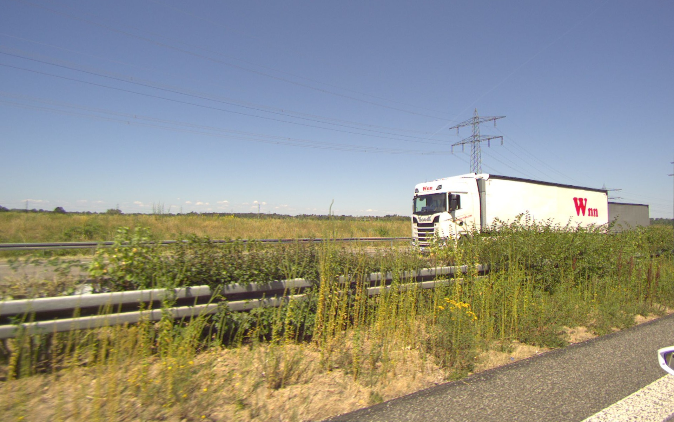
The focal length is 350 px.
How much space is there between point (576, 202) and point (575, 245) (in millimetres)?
19440

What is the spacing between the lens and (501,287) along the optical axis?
17.4 feet

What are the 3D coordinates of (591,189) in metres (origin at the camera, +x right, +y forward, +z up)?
(17.41, 23.89, 1.58)

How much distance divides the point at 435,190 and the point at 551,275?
12908 mm

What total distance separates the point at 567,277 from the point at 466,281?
2474 millimetres

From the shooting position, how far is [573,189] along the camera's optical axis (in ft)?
74.5

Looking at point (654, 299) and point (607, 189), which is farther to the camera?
point (607, 189)

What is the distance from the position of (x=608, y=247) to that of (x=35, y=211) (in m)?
28.9

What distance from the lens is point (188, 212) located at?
26519 millimetres

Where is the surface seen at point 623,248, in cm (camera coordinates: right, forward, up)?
(638, 775, -75)

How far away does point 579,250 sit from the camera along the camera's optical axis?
22.6 feet

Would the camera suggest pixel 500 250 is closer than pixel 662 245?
Yes

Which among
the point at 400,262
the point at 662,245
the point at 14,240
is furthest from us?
the point at 14,240

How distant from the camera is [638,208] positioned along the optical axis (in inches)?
1461

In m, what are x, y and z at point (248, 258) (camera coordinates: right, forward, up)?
(-1.02, 3.89, -0.48)

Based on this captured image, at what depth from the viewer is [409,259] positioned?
4895 millimetres

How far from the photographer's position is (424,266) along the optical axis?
511 centimetres

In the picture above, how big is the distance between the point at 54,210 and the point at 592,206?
1422 inches

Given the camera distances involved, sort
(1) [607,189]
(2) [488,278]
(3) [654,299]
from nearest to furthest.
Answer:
(2) [488,278], (3) [654,299], (1) [607,189]

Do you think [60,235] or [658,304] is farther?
[60,235]

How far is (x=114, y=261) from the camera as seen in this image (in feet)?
11.7

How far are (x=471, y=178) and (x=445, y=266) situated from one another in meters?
13.7

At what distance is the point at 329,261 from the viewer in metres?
3.79
